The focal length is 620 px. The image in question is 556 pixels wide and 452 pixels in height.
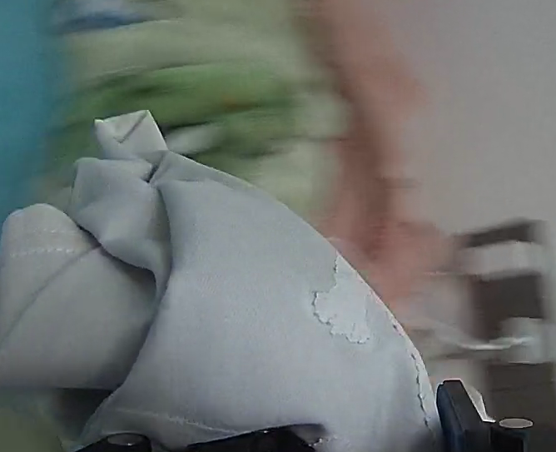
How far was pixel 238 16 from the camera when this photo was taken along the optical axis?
499mm

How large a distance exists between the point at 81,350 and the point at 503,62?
656 mm

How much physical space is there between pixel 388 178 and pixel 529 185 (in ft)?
0.663

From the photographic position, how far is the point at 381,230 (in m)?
0.478

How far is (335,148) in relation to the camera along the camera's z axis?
49.7cm

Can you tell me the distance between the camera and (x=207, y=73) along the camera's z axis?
45.4 centimetres

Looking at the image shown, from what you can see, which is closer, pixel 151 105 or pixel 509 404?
pixel 151 105

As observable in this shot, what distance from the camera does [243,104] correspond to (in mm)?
456

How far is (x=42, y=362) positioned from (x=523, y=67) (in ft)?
2.138

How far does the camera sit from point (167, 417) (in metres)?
0.098

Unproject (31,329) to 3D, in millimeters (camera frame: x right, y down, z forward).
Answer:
(-44, 17, 102)

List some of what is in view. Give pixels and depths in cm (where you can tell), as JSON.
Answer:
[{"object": "pink fleece", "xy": [350, 21], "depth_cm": 56.4}, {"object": "crumpled white garment", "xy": [217, 320]}]

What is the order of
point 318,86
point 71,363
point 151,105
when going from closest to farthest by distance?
point 71,363 < point 151,105 < point 318,86

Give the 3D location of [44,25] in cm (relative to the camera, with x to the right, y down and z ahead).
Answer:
(-19.5, -16.1, 46.4)

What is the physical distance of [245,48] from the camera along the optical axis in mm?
477

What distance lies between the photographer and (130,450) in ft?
0.305

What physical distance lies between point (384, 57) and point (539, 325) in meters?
0.300
